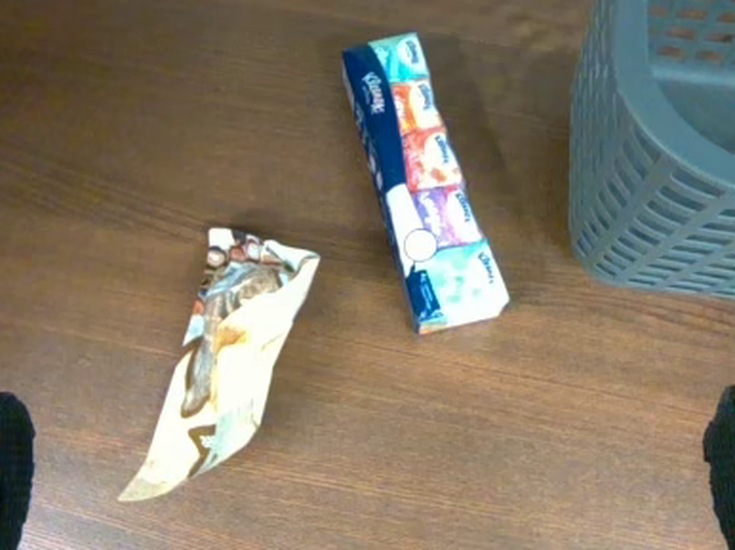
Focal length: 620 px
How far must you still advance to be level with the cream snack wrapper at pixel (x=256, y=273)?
33.9 centimetres
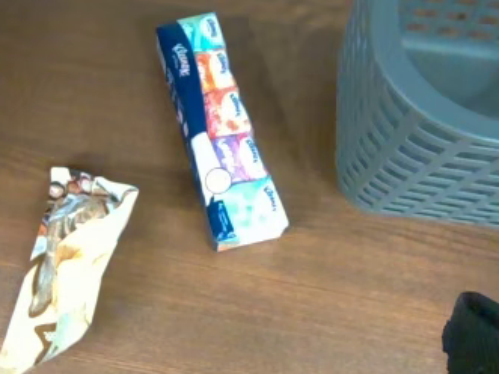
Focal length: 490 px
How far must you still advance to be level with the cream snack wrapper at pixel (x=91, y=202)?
33.8 centimetres
